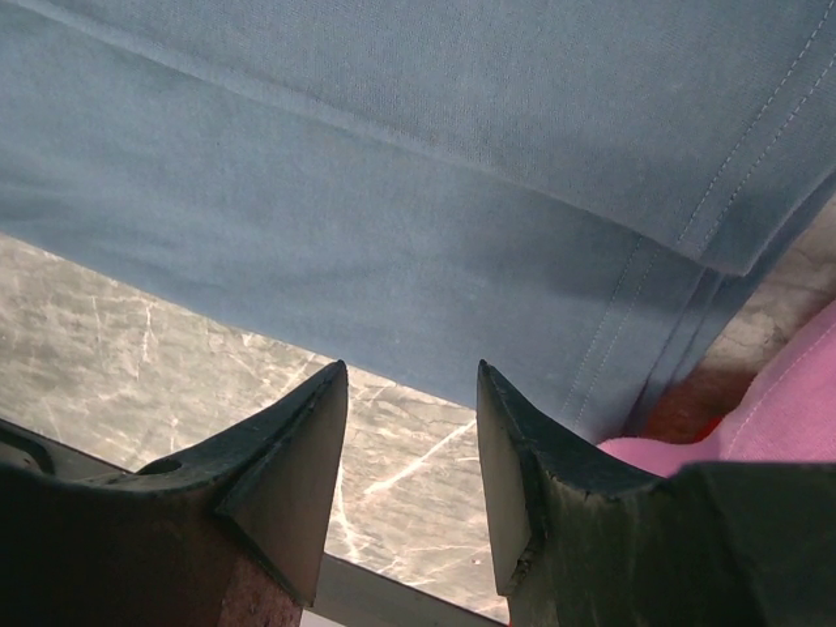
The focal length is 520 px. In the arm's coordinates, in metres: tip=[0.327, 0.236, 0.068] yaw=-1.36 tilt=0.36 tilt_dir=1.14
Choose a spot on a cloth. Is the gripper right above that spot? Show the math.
Cloth: at (781, 423)
Where the gripper would land: (454, 282)
Gap right in the picture ≈ 0.100 m
Gap up in the picture ≈ -0.001 m
Picture right, in the arm's axes = (cos(yaw), sin(yaw)) = (cos(-1.36), sin(-1.36)) = (0.209, -0.978)
Picture up, in the arm's axes = (-sin(yaw), cos(yaw)) = (0.978, 0.209)
Move = gap right × picture right + gap up × picture up = 0.100 × (0.209, -0.978) + (-0.001) × (0.978, 0.209) = (0.020, -0.098) m
New position = tip + move = (0.327, 0.236) + (0.020, -0.098) = (0.347, 0.138) m
Distance to move = √(0.020² + (-0.098)²) = 0.100 m
Lined up (within 0.02 m)? 0.100 ≥ 0.02, so no
